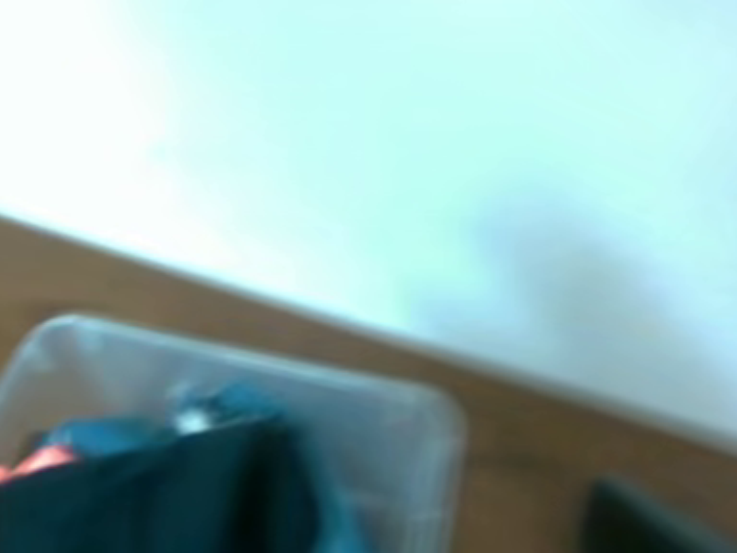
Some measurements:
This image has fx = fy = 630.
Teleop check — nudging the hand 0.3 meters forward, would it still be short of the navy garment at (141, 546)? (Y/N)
N.
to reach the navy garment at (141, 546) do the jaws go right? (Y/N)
N.
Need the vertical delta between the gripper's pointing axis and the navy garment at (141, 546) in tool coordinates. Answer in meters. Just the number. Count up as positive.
-0.164
